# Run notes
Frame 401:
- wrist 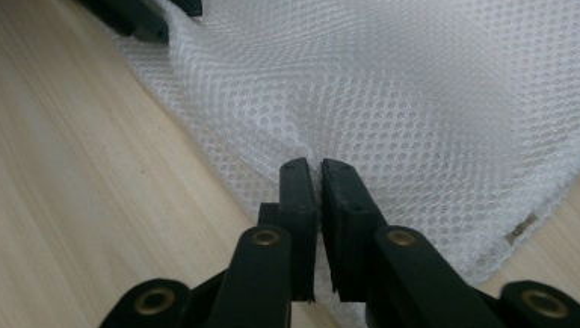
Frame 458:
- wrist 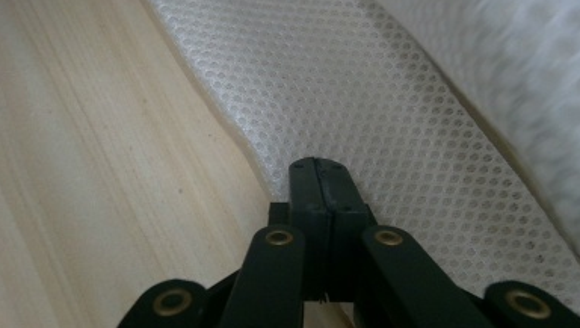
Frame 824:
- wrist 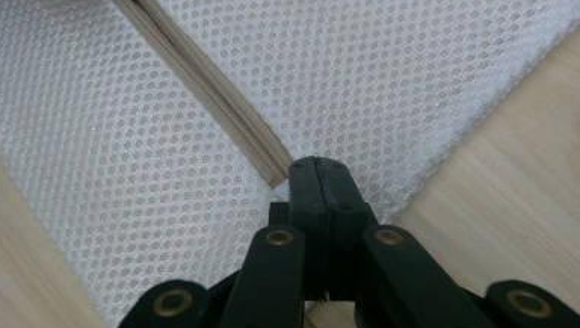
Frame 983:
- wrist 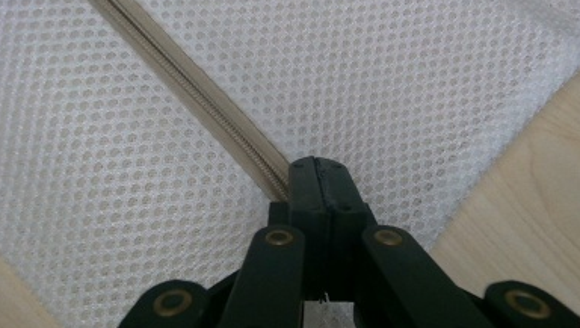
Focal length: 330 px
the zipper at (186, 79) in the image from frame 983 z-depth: 117 mm
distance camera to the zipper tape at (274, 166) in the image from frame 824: 102 mm
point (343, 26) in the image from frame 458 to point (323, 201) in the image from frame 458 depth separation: 41 mm
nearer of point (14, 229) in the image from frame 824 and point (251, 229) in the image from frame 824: point (251, 229) in the image from frame 824
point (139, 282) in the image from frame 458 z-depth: 108 mm
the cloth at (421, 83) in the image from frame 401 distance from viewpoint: 115 mm
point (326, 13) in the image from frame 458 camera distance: 113 mm
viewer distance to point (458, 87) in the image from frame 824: 115 mm
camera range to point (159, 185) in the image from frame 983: 111 mm
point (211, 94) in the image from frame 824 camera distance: 127 mm
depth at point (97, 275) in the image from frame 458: 108 mm
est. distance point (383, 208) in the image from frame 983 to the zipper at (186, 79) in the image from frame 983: 81 mm
